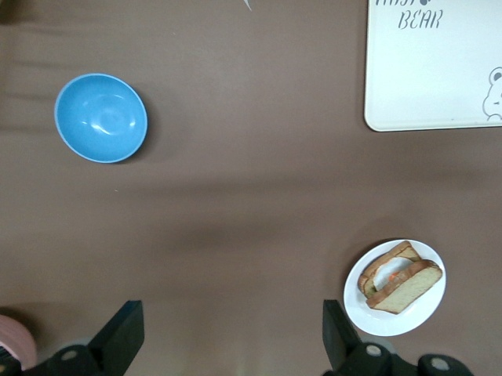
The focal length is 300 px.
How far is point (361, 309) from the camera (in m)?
0.65
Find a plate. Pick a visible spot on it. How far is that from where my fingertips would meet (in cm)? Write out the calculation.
Where the fingertips would meet: pixel (234, 306), depth: about 16.4 cm
Plate: pixel (100, 113), depth: about 50.0 cm
Forward = object depth - fingertip depth = 50.0 - 16.4 = 33.6 cm
Right of the fingertips: about -24.4 cm
Down from the fingertips: about -19.1 cm
Straight-line distance = sqrt(forward^2 + right^2 + down^2) = sqrt(33.6^2 + (-24.4)^2 + (-19.1)^2) = 45.7 cm
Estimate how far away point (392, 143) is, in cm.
58.5
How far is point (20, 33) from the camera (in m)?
0.47
